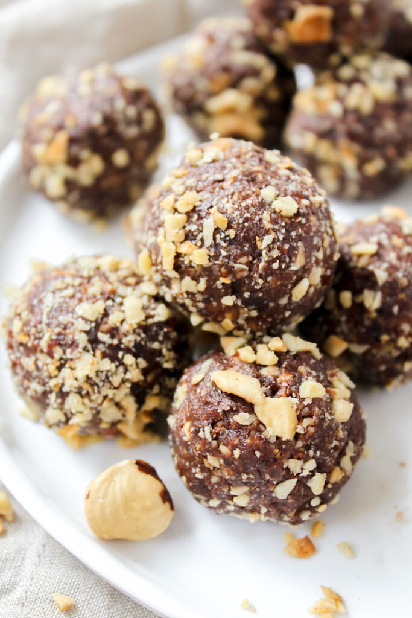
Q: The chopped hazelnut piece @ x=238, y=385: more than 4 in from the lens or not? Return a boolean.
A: True
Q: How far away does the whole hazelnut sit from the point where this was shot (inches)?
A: 6.5
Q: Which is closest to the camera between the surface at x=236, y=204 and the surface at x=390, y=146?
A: surface at x=236, y=204
